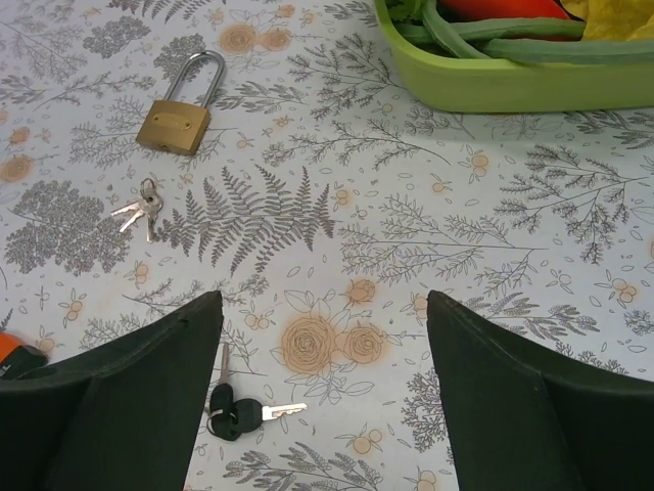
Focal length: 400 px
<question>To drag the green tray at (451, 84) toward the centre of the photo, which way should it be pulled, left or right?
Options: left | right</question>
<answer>left</answer>
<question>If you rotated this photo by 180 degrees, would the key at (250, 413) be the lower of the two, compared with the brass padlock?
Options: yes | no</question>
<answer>no</answer>
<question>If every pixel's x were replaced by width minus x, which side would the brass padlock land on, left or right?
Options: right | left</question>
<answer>right</answer>
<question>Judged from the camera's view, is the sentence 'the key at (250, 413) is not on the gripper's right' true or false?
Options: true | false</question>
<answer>true</answer>
